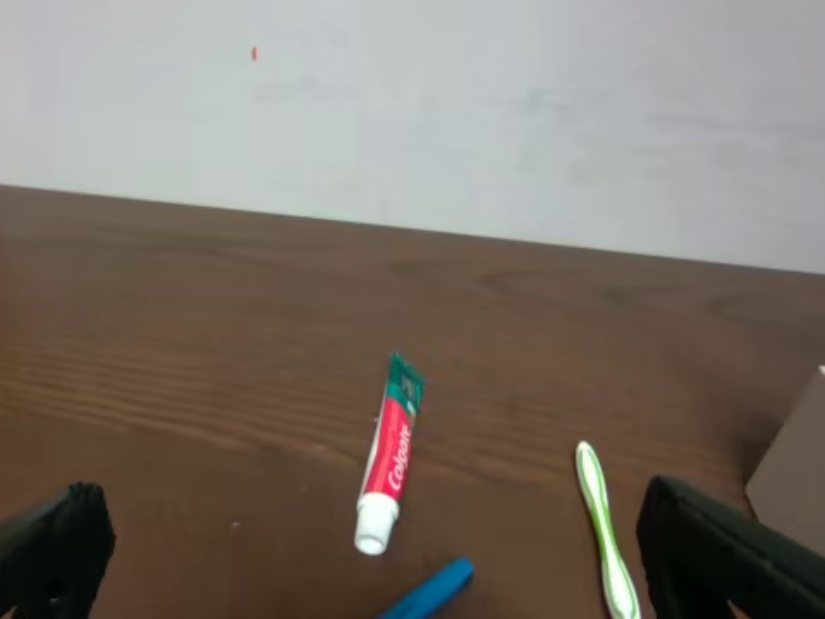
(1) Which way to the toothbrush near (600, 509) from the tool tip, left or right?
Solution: right
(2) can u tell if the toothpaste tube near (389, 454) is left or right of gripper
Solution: right
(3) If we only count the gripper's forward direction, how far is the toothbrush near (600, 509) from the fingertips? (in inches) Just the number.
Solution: 5.9
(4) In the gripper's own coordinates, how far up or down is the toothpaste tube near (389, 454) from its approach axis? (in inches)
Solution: 5.2 down
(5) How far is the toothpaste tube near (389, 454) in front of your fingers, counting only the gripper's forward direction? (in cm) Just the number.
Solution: 16.9
